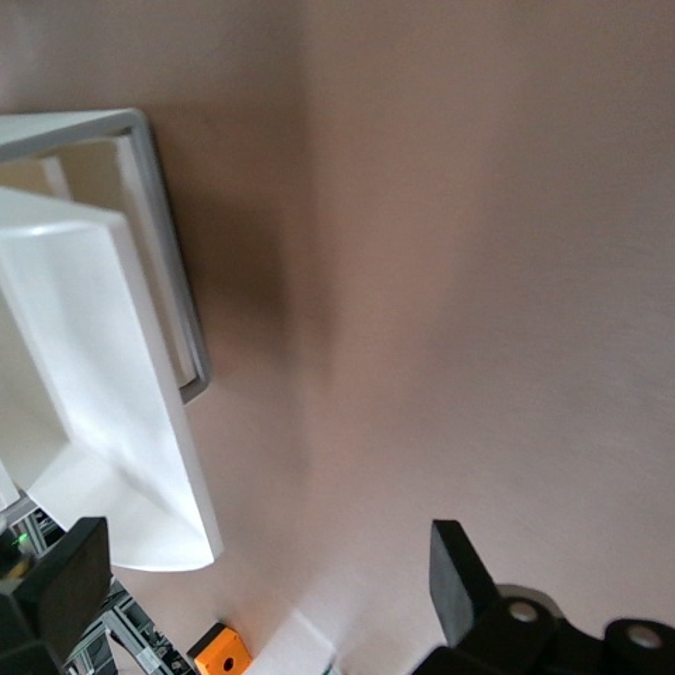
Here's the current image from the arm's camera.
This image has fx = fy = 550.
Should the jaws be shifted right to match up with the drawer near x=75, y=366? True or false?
False
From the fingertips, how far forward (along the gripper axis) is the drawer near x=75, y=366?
0.251 m
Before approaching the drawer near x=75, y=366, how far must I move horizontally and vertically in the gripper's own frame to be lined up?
0.164 m to the left; 0.023 m up
